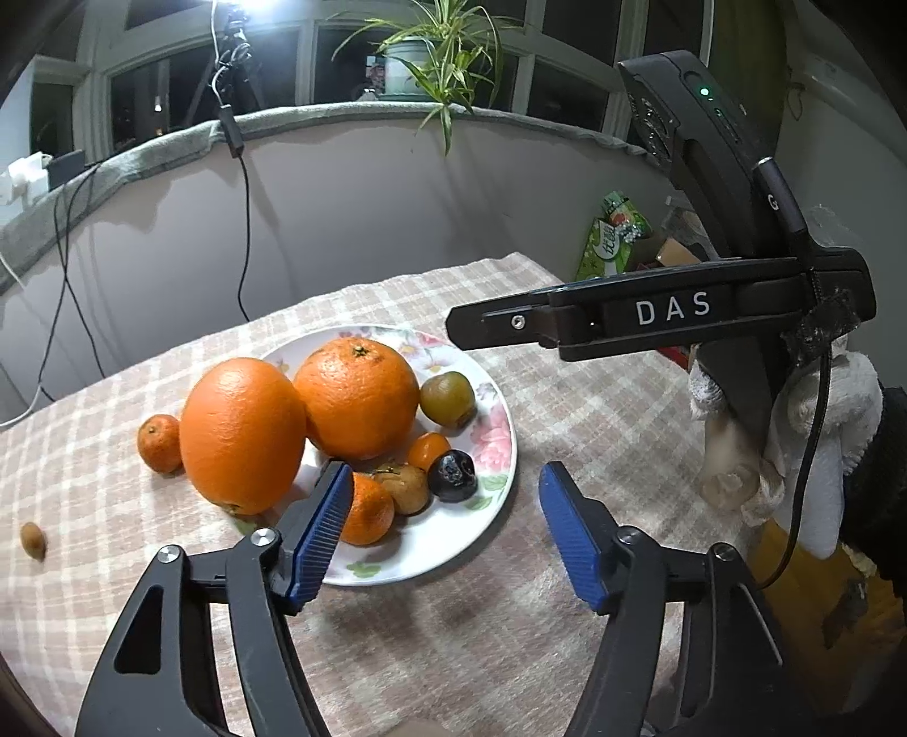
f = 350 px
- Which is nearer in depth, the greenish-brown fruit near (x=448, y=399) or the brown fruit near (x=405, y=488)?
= brown fruit
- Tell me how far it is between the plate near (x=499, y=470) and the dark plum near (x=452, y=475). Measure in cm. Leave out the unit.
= 3
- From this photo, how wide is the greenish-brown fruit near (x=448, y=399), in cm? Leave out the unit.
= 4
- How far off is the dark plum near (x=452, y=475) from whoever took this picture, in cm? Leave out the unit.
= 16
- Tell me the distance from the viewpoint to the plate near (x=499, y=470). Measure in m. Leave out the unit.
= 0.18
